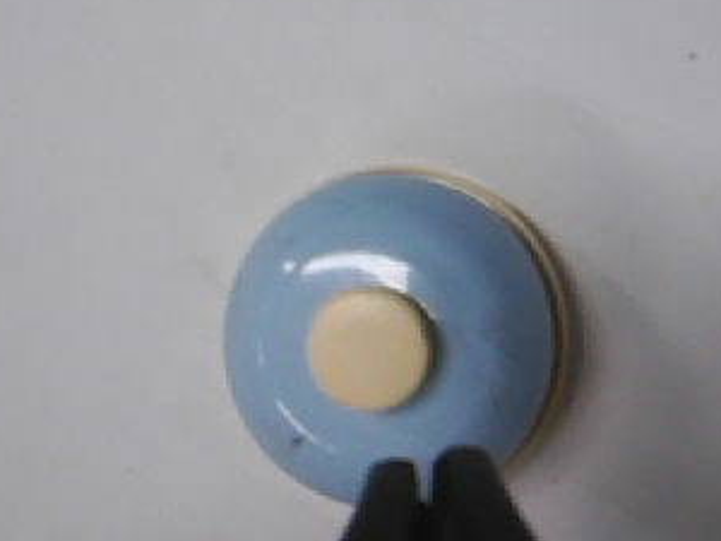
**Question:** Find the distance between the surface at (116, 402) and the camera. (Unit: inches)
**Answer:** 8.6 in

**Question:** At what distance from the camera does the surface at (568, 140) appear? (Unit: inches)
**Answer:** 8.2 in

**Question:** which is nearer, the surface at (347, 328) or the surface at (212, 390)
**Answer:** The surface at (347, 328)

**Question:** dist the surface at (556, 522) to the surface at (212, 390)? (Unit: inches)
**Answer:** 2.6 in

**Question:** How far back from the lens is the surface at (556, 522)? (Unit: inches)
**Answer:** 8.1 in

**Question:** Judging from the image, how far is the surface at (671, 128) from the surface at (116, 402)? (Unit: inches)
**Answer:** 4.4 in

